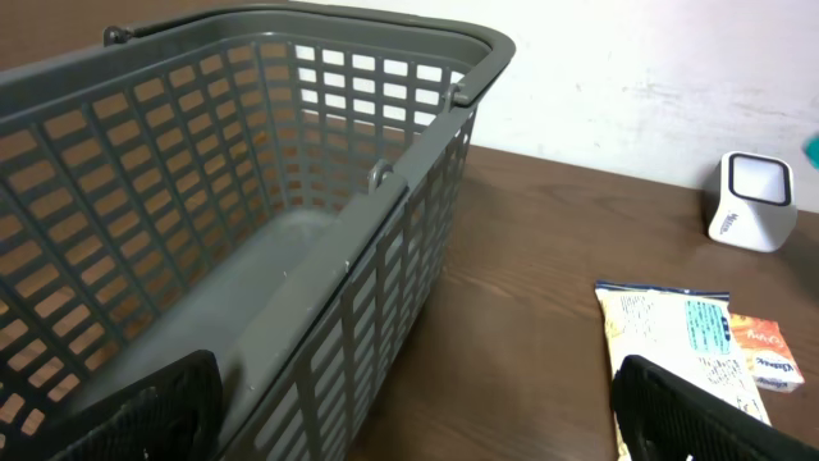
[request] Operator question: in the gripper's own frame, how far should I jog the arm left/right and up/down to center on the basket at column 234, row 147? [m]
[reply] left 0.198 / down 0.050
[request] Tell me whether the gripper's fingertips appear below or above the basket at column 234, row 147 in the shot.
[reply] below
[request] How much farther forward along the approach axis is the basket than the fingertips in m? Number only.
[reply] 0.387
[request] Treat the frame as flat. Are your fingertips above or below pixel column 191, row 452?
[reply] above
